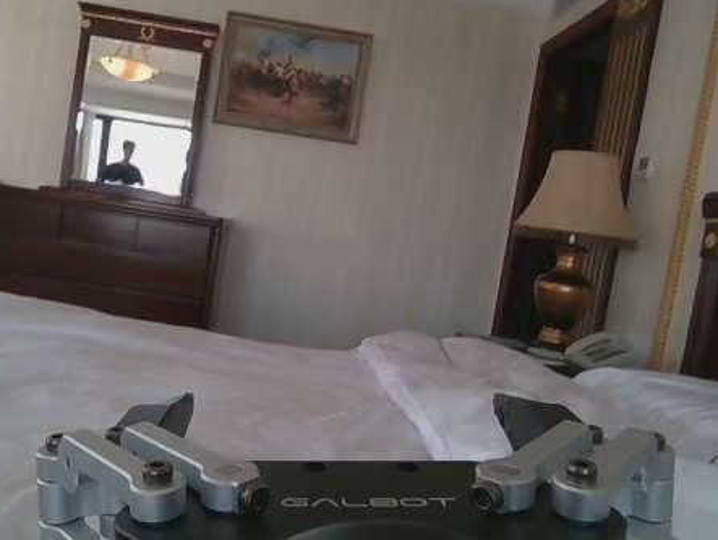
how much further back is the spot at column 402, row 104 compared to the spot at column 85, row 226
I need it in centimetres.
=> 64
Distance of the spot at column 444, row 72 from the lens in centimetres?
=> 359
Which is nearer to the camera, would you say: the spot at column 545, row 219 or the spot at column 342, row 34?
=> spot at column 545, row 219
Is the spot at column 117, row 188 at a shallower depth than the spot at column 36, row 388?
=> no
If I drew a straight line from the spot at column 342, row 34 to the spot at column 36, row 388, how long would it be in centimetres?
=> 302
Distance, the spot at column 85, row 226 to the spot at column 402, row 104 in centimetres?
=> 182
